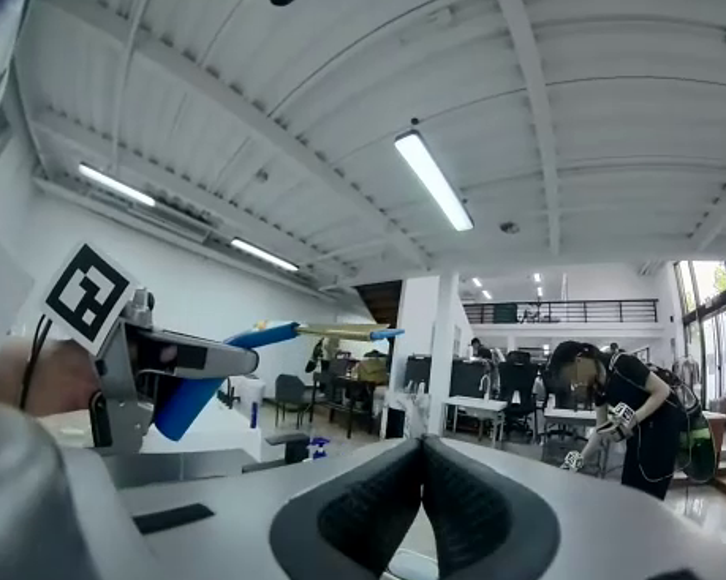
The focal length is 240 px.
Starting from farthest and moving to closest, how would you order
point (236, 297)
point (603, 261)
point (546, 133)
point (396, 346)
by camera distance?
point (236, 297)
point (396, 346)
point (603, 261)
point (546, 133)

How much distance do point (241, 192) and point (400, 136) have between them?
8.040 feet

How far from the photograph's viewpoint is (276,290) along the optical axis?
5636 mm

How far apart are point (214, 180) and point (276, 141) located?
1483 millimetres

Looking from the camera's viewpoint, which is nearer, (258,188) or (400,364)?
(258,188)

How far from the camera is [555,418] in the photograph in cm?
176.9

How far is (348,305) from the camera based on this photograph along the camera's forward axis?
20.064 ft

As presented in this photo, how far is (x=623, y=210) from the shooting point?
1.64 m

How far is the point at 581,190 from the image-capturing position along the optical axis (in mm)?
1722

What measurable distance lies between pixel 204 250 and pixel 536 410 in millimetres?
6155

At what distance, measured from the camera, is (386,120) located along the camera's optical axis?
182.7cm

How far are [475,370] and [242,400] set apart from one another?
162.41 inches

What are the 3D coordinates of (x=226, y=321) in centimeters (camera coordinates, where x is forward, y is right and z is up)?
(486.6, -285.3, -59.5)

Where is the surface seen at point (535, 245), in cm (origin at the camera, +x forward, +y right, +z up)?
(283.6, 239.6, 70.3)

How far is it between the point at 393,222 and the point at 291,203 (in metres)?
1.39

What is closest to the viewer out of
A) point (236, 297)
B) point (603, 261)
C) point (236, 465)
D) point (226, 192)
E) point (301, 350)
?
point (236, 465)

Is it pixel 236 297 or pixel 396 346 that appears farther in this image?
pixel 236 297

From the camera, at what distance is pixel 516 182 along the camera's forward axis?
6.544 feet

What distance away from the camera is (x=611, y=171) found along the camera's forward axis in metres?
1.36

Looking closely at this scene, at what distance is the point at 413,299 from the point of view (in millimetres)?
4416

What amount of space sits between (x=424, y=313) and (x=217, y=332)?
4223 millimetres

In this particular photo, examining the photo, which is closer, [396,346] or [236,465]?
[236,465]

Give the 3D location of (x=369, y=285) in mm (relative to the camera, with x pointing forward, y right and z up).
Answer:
(5366, 133, 107)
